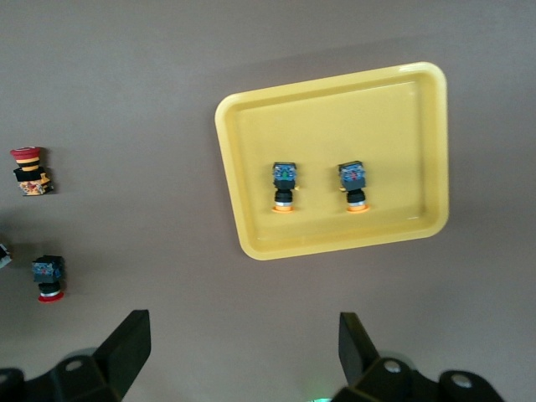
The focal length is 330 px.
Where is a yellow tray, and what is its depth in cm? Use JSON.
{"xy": [380, 117], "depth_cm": 49.6}
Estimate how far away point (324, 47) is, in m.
0.47
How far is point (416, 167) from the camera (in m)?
0.51
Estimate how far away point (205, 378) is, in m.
0.64
